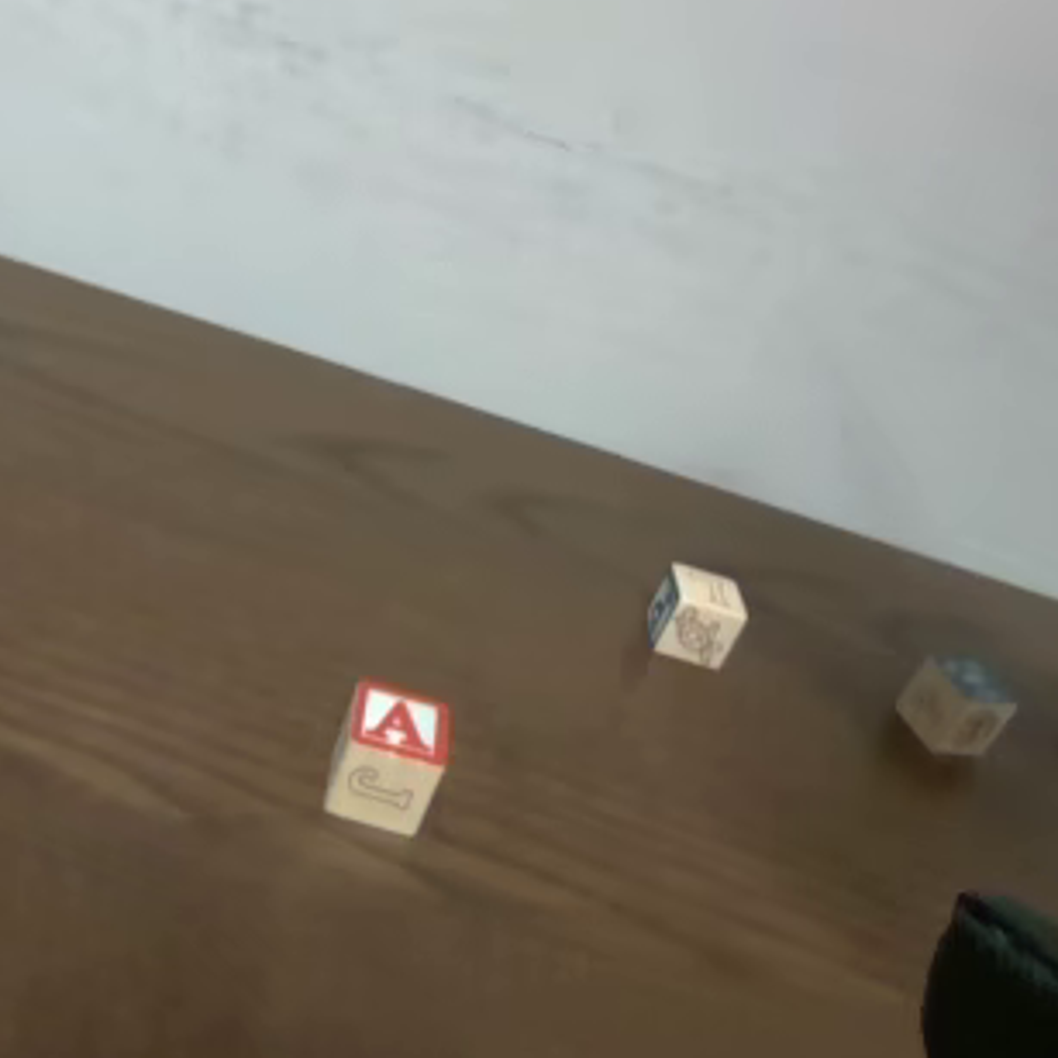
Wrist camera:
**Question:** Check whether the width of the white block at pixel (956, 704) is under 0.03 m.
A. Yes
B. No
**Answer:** B

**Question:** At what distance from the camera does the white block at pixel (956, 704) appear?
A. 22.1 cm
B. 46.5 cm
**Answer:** B

